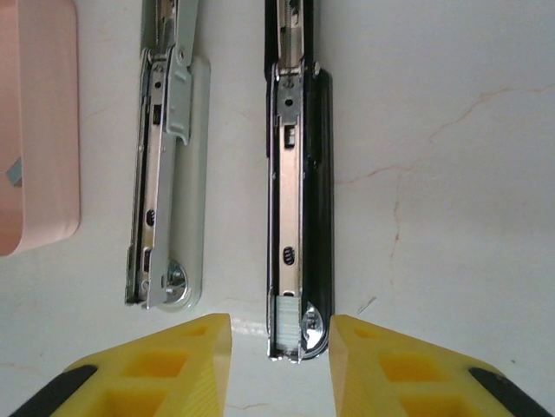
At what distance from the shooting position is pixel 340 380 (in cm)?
8.0

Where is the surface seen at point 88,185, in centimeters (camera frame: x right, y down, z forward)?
(-12.8, -1.6, 23.2)

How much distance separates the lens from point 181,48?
178 millimetres

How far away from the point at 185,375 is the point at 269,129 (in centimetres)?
11.9

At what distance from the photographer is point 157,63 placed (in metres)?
0.179

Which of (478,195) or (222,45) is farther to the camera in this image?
(222,45)

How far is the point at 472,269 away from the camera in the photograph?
16.0cm

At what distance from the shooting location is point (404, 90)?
0.166 meters

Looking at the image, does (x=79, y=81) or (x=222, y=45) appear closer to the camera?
(x=222, y=45)

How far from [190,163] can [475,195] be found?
0.149 m

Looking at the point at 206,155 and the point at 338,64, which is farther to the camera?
the point at 206,155

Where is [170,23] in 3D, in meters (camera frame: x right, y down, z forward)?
(-0.055, -0.096, 0.176)

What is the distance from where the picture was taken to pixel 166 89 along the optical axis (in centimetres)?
17.6

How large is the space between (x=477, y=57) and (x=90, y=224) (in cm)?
24.7

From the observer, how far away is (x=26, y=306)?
258 mm

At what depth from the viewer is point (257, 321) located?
0.645 ft

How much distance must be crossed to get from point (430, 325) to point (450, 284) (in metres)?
0.023

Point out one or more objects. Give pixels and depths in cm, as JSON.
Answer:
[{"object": "stapler", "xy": [299, 174], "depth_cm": 15.7}]
